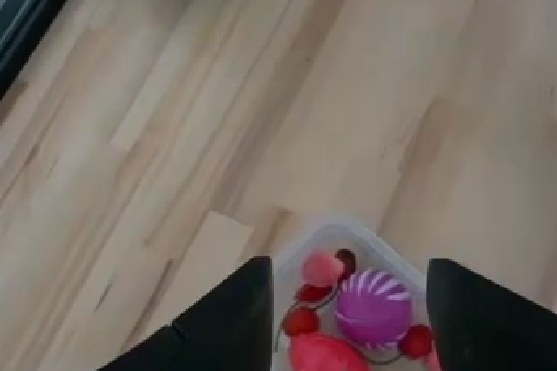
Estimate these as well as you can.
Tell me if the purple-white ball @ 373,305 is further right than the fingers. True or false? true
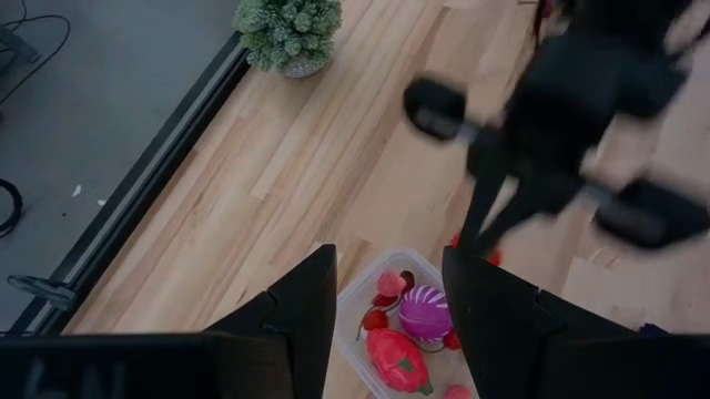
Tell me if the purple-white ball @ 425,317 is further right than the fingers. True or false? true
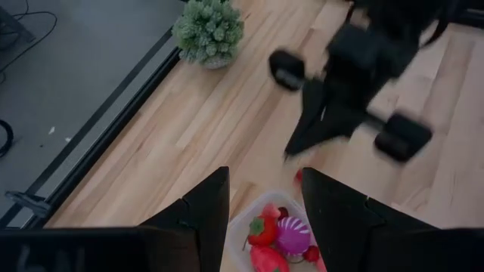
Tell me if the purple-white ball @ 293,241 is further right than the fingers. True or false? true
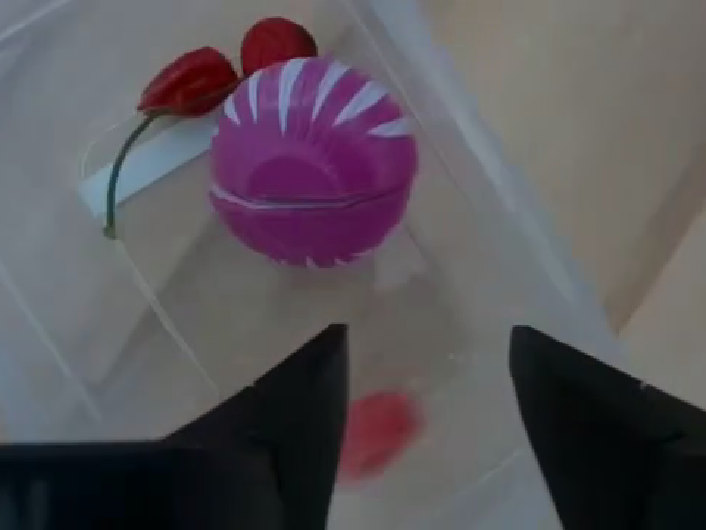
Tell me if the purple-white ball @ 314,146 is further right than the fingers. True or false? false
